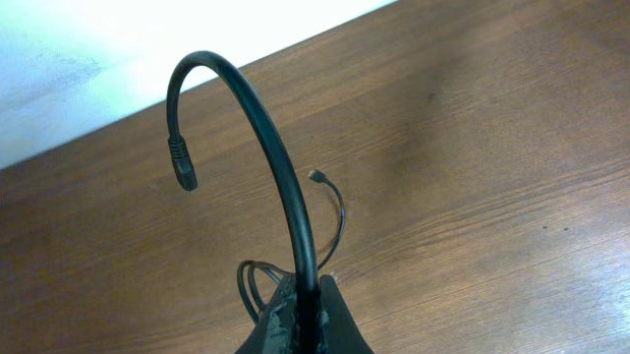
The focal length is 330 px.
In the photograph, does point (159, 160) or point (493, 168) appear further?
point (159, 160)

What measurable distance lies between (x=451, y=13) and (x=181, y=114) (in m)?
0.517

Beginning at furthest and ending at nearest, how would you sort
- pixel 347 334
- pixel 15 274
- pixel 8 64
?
1. pixel 15 274
2. pixel 8 64
3. pixel 347 334

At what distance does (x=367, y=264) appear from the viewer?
48.9 cm

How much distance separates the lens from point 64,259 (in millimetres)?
580

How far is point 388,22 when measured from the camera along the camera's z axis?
0.589 m

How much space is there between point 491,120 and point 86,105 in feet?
2.237

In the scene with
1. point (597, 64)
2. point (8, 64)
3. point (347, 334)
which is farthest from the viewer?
point (597, 64)

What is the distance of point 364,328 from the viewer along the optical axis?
1.536ft

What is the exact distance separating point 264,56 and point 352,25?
6.78 inches

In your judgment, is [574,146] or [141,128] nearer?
[574,146]

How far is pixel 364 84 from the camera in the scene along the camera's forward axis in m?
0.565

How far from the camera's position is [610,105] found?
487 millimetres

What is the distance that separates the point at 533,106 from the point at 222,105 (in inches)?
20.39

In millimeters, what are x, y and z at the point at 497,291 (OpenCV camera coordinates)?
(250, 157, 451)

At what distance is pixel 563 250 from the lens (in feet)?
1.475

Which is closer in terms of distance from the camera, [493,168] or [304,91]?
[493,168]

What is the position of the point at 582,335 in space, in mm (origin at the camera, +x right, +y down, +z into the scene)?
(345, 204, 423)

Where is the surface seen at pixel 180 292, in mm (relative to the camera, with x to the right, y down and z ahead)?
(-215, 185, 528)

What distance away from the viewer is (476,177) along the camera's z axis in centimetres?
49.4

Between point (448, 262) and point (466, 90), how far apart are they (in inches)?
10.86

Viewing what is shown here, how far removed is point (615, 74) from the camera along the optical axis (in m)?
0.497

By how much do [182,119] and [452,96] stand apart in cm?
47.5
